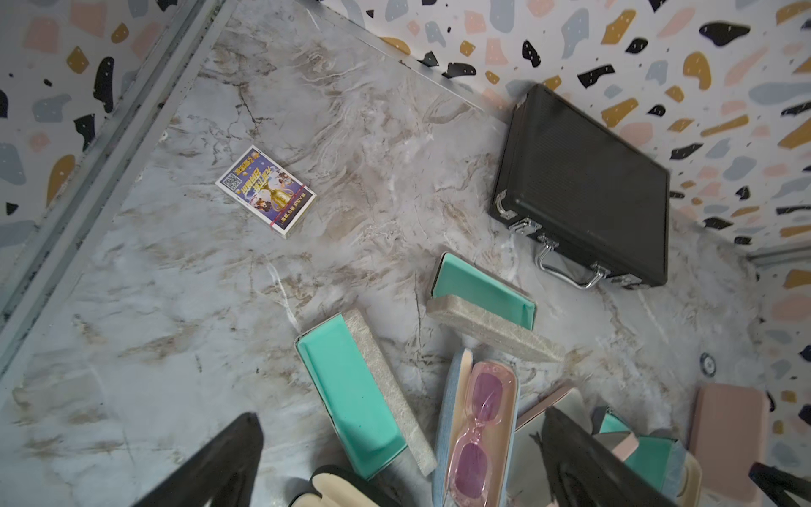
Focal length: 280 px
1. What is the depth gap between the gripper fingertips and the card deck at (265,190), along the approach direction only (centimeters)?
Something like 25.8 cm.
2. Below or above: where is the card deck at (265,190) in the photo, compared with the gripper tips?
In the photo, the card deck at (265,190) is above the gripper tips.
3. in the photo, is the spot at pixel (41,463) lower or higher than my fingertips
The spot at pixel (41,463) is lower in the photo.
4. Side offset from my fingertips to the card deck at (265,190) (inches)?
It's 6.0 in left.
